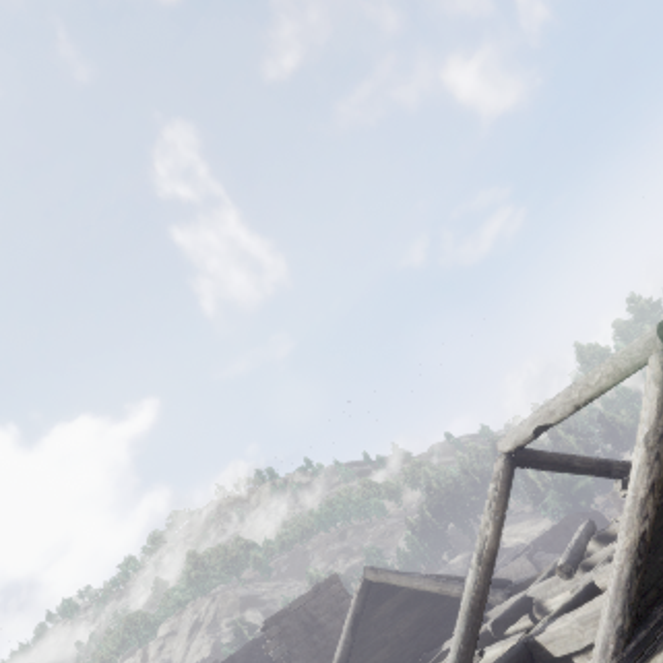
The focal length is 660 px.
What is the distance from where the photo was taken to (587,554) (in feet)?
60.2

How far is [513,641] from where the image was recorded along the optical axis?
11.8 metres

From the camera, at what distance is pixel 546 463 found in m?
13.9

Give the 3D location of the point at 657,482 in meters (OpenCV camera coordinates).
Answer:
(4.27, 2.00, 8.30)

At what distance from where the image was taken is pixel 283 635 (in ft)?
90.7

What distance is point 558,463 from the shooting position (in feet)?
45.8

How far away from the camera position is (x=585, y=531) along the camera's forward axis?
1791 centimetres

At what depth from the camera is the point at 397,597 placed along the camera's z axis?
68.4 ft

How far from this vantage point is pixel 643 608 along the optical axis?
740 cm

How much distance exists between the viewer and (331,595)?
29162 millimetres
